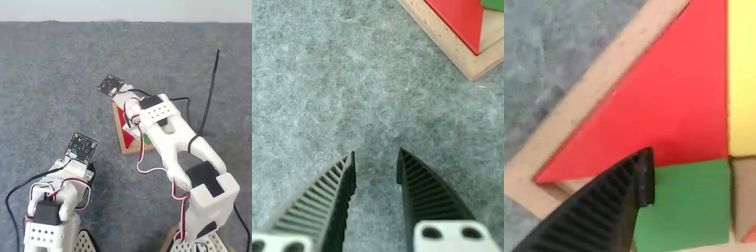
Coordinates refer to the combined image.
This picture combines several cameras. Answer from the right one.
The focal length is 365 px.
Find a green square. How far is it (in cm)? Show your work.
Location: (689, 204)
Edge pixels: (676, 165), (687, 248)
Size in pixels = sqrt((687 - 676)^2 + (248 - 165)^2) = 84 px
Physical size ≈ 3.3 cm
Depth = focal length * physical size / size in pixels = 365 * 3.3 / 84 = 14.3 cm
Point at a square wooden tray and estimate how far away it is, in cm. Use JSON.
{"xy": [653, 15], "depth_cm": 12.6}
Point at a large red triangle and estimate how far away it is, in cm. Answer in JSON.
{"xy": [669, 95], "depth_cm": 13.2}
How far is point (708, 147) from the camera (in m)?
0.14
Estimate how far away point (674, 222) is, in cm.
13.7
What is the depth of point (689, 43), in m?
0.13
